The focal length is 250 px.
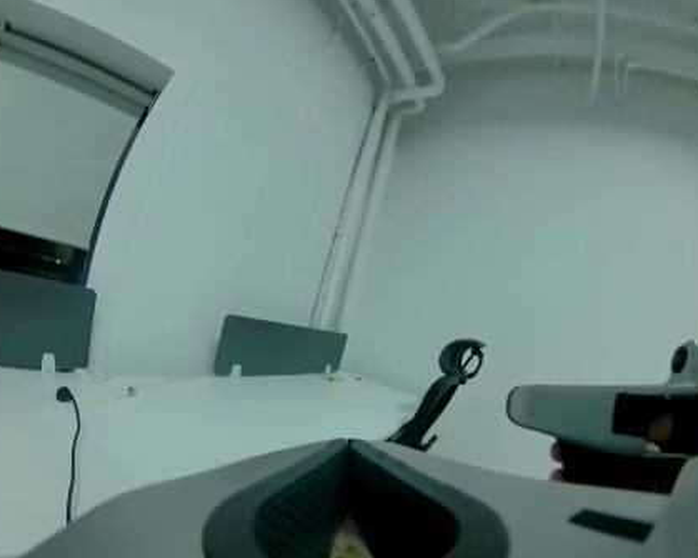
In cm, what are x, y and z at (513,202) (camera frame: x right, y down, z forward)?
(100.3, -49.8, 139.3)

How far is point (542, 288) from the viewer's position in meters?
1.209

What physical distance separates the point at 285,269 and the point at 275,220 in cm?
23.8

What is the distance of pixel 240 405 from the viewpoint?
0.686 metres

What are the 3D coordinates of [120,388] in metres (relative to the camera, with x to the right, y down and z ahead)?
(-0.611, 0.269, 0.489)

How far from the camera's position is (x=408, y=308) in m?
1.518

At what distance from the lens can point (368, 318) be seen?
63.40 inches

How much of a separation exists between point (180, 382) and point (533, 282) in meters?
1.722

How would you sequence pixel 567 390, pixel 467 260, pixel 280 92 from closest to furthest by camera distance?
pixel 567 390
pixel 280 92
pixel 467 260

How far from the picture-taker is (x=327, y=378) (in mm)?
1269

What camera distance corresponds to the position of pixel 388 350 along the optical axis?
4.934 feet

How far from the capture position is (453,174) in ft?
5.296

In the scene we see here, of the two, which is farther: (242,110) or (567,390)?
(242,110)

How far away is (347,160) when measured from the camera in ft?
5.005

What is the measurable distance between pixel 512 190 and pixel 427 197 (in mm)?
545

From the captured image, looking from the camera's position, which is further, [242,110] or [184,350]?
[242,110]

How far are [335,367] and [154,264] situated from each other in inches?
42.87

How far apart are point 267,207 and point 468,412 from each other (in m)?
1.497

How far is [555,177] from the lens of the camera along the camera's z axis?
4.280 ft

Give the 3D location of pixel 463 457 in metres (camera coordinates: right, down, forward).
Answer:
(0.671, 1.001, 1.147)

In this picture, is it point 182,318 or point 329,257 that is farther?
point 329,257

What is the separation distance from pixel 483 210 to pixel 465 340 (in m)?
0.980

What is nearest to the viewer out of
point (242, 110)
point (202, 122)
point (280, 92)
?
point (202, 122)
